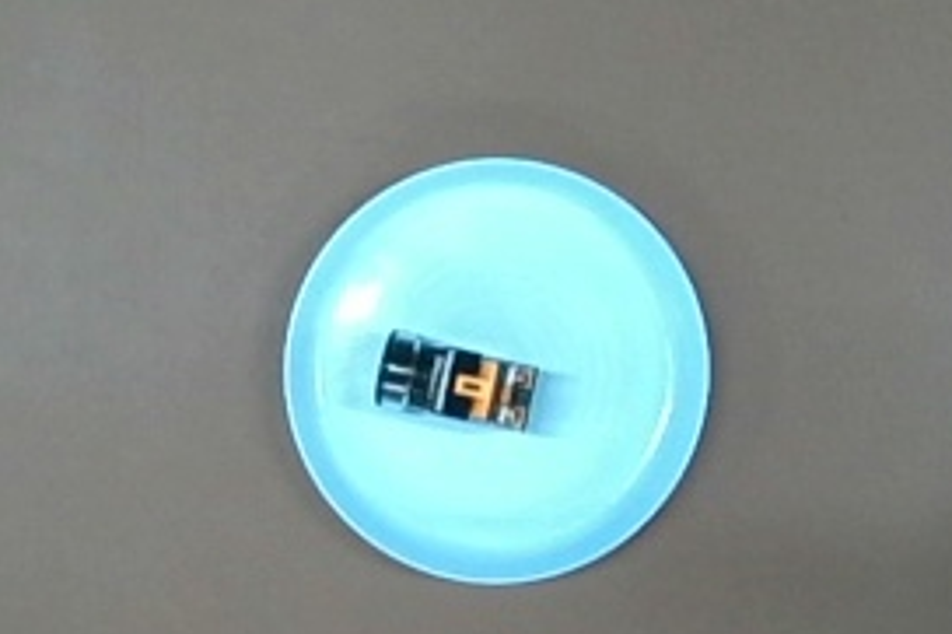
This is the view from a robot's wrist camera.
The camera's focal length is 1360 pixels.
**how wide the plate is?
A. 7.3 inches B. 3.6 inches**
A. 7.3 inches

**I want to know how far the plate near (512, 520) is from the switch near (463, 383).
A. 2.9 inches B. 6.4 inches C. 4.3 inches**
A. 2.9 inches

